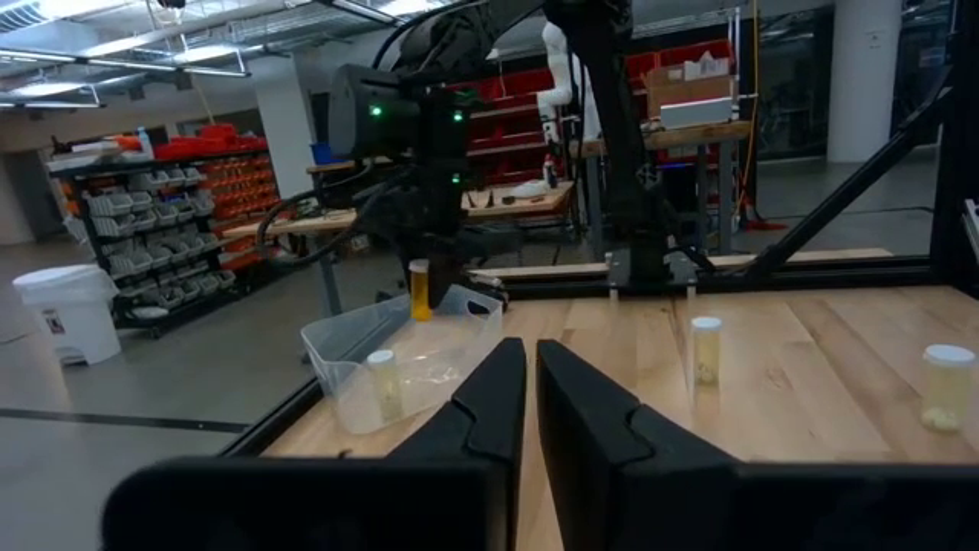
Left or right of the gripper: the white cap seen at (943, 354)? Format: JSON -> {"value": "right"}
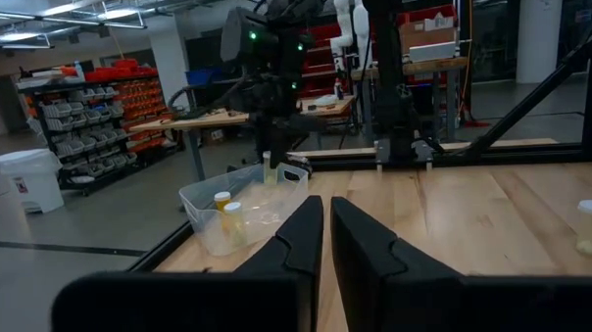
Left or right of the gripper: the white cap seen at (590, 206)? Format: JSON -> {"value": "right"}
